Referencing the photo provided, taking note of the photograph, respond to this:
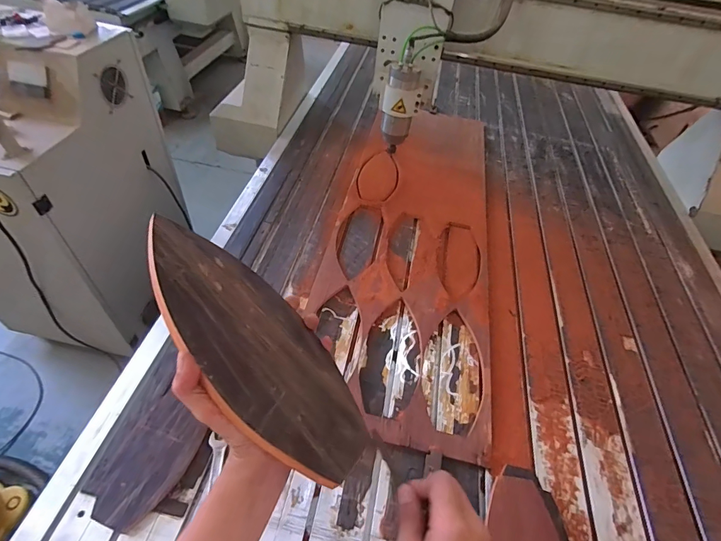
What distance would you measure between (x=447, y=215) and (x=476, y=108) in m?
0.82

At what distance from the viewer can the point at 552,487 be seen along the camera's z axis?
2.394 ft

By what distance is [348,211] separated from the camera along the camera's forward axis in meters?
1.19

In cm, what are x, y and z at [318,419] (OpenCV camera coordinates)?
(-3.8, 13.3, 34.4)

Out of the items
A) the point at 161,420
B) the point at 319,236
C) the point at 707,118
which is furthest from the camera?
the point at 707,118

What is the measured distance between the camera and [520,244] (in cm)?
116.8

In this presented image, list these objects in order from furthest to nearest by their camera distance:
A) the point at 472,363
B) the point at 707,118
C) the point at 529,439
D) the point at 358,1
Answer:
the point at 707,118, the point at 358,1, the point at 472,363, the point at 529,439

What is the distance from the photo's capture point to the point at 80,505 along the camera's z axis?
0.65 metres

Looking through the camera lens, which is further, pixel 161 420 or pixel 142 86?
pixel 142 86

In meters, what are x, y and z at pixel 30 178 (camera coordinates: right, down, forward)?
(-0.809, -0.225, 0.942)

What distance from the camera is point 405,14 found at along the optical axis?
44.35 inches

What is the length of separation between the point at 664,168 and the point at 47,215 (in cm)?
210.9

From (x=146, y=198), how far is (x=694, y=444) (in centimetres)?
169.8

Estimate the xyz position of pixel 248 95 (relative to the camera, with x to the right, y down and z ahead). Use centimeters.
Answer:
(-41.7, -64.8, 142.4)

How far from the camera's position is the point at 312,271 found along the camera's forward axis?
3.370 ft

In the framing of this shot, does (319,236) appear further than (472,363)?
Yes

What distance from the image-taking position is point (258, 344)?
35.5 centimetres

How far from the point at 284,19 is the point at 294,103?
0.29 meters

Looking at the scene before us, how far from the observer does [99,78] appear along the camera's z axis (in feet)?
3.48

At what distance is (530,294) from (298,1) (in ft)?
3.87

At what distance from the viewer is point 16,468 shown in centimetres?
133.3

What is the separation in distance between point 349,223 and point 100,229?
0.80m

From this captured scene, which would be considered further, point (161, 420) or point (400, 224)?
point (400, 224)
